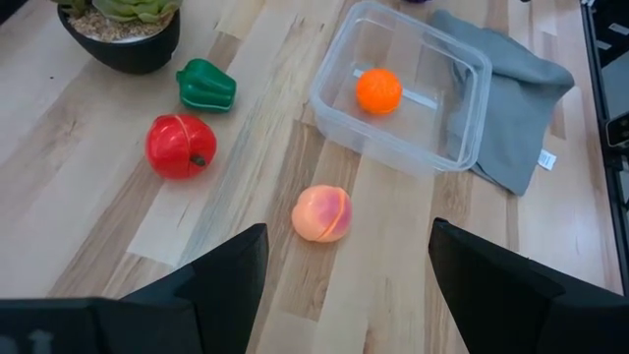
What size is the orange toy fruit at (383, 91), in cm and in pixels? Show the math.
Physical size ≈ 5.1 cm
Edge pixels: (356, 91), (402, 91)
Apparent size = 402 - 356 = 46 px
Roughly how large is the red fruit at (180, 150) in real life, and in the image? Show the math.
Physical size ≈ 5.6 cm
Edge pixels: (180, 114), (180, 178)
Apparent size = 178 - 114 = 64 px
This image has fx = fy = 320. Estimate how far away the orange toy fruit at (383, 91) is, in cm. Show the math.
Distance = focal length * physical size / apparent size = 320 * 5.1 / 46 = 35.5 cm
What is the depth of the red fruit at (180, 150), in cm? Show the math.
Distance = focal length * physical size / apparent size = 320 * 5.6 / 64 = 28.0 cm
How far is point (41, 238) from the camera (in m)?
0.258
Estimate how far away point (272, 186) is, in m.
0.317
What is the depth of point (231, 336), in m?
0.075
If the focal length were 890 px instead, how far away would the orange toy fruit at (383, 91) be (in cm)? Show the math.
Distance = focal length * physical size / apparent size = 890 * 5.1 / 46 = 98.7 cm
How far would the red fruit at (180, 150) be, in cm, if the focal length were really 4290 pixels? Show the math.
Distance = focal length * physical size / apparent size = 4290 * 5.6 / 64 = 375.4 cm
